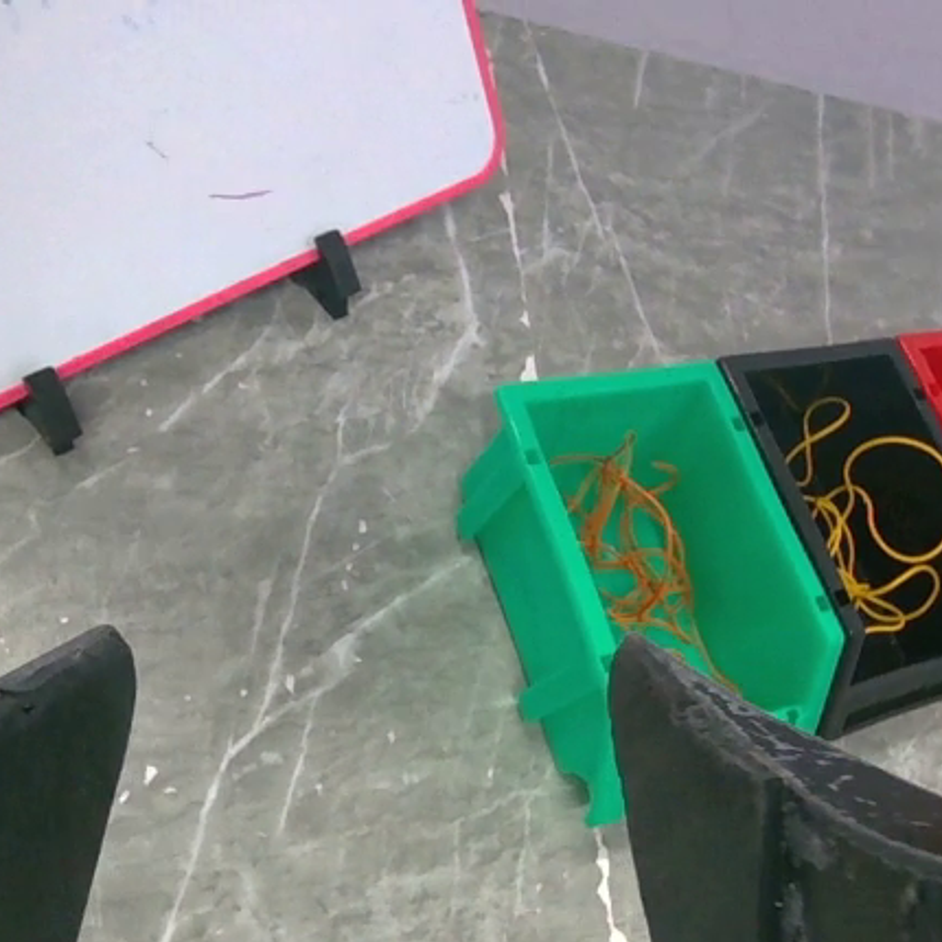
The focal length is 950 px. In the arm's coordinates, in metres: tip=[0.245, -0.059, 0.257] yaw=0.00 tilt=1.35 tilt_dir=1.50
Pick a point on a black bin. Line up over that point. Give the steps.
Black bin: at (837, 373)
Going straight down, the gripper lands at: (193, 846)
Gap right in the image ≈ 0.284 m
Gap up in the image ≈ 0.229 m
Image right, in the arm's axes = (cos(yaw), sin(yaw)) = (cos(0.00), sin(0.00)) = (1.000, 0.000)
Image up, in the arm's axes = (-sin(yaw), cos(yaw)) = (0.000, 1.000)
Move = gap right * image right + gap up * image up = 0.284 * (1.000, 0.000) + 0.229 * (0.000, 1.000) = (0.284, 0.229) m
Target = tip + move = (0.245, -0.059) + (0.284, 0.229) = (0.529, 0.170) m
Distance to move = sqrt(0.284^2 + 0.229^2) = 0.365 m
Lined up already (within 0.02 m)? 0.365 >= 0.02, so no
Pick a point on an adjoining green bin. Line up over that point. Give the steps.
Adjoining green bin: at (568, 417)
Going straight down, the gripper lands at: (193, 846)
Gap right in the image ≈ 0.139 m
Gap up in the image ≈ 0.181 m
Image right, in the arm's axes = (cos(yaw), sin(yaw)) = (cos(0.00), sin(0.00)) = (1.000, 0.000)
Image up, in the arm's axes = (-sin(yaw), cos(yaw)) = (0.000, 1.000)
Move = gap right * image right + gap up * image up = 0.139 * (1.000, 0.000) + 0.181 * (0.000, 1.000) = (0.139, 0.181) m
Target = tip + move = (0.245, -0.059) + (0.139, 0.181) = (0.384, 0.122) m
Distance to move = sqrt(0.139^2 + 0.181^2) = 0.228 m
Lined up already (within 0.02 m)? 0.228 >= 0.02, so no
